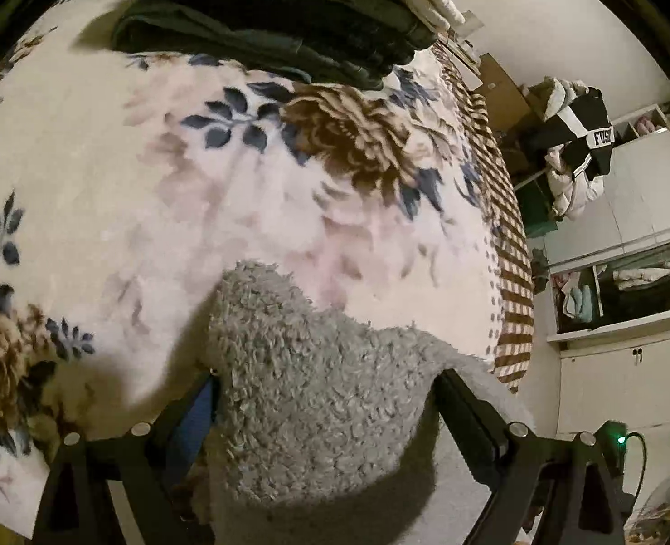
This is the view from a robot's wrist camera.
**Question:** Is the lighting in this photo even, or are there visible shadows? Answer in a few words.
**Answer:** Uneven, with visible shadows

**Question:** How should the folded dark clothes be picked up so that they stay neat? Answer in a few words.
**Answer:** Lift from underneath, keeping them level

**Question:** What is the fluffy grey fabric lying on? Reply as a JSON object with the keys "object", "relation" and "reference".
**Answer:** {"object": "fluffy grey fabric", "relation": "on", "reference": "floral bedding"}

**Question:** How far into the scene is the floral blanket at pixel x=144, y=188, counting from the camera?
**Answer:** Maybe 13.9 centimeters.

